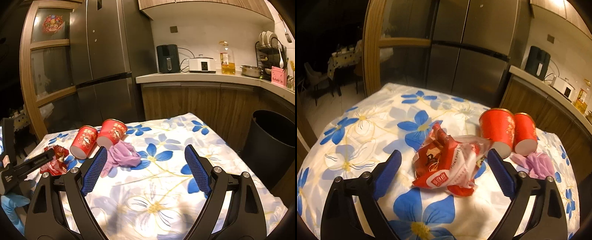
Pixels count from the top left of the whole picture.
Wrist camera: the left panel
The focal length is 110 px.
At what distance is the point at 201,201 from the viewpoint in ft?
0.44

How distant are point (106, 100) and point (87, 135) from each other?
681 millimetres

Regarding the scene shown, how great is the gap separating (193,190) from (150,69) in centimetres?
111.9

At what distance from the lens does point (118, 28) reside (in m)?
0.58

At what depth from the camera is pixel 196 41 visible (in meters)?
0.95

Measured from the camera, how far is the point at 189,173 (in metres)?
0.19

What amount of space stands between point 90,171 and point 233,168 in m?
0.27

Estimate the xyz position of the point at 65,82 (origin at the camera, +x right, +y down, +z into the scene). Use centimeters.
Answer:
(-94.4, -42.4, 98.9)

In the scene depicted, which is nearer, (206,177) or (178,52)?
(206,177)

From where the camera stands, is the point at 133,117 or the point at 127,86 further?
the point at 133,117

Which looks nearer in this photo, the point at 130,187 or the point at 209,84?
the point at 130,187

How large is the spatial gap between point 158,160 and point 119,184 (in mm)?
99

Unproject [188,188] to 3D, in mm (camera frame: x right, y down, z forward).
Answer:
(72, 119, 163)

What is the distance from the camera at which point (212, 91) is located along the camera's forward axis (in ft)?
2.20

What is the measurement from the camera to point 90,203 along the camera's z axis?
142 millimetres

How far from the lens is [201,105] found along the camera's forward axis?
745mm

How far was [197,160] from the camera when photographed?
8.6 cm
